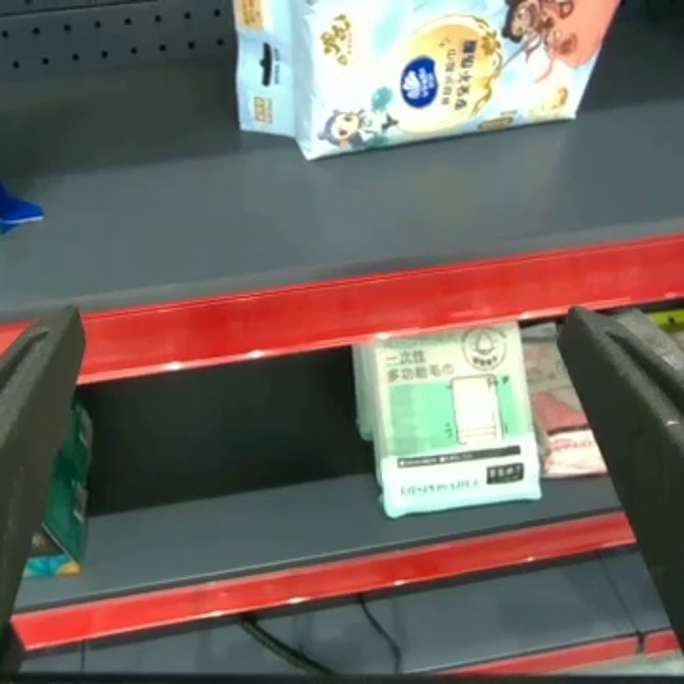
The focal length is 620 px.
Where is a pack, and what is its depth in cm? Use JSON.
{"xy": [382, 73], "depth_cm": 37.5}
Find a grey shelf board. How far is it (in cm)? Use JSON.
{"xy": [192, 208], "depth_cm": 38.9}
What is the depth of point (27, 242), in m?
0.377
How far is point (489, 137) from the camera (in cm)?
42.6
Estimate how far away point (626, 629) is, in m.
0.963
